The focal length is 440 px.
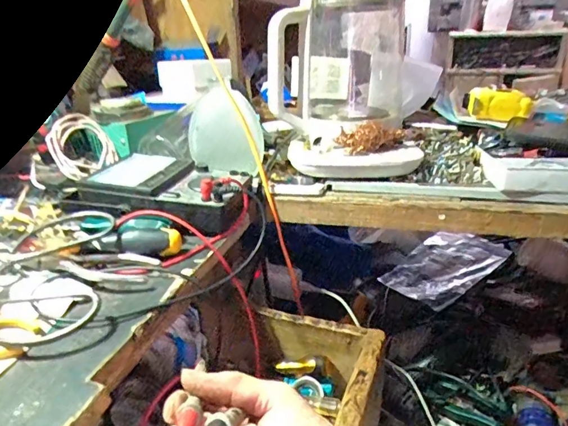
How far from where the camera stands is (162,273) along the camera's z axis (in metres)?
0.396

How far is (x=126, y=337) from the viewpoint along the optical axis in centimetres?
32.2

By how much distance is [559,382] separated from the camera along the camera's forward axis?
66.0cm

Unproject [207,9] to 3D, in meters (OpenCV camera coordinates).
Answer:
(-0.168, -0.445, 0.969)

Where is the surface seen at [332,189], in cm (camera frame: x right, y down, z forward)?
(5.8, -2.9, 53.2)

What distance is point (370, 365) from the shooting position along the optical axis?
389mm

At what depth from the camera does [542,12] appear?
214.1 cm

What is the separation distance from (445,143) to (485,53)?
2.062m

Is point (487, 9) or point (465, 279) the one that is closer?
point (465, 279)

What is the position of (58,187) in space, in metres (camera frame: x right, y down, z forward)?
(-0.281, -0.032, 0.551)

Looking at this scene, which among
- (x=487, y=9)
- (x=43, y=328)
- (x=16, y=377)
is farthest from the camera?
(x=487, y=9)

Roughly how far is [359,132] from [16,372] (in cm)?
41.4

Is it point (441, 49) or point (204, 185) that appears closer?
point (204, 185)

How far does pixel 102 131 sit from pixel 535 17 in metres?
2.312

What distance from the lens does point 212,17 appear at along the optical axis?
97.3 cm

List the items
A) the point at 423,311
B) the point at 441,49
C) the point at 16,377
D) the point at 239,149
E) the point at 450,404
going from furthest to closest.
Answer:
the point at 441,49, the point at 423,311, the point at 450,404, the point at 239,149, the point at 16,377

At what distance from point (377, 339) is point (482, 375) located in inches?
15.77

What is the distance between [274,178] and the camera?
1.816 ft

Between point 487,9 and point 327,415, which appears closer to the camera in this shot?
point 327,415

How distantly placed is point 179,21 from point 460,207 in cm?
82.6

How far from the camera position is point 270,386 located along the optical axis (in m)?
0.274

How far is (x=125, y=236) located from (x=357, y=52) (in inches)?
17.24

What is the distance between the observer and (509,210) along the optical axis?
470mm
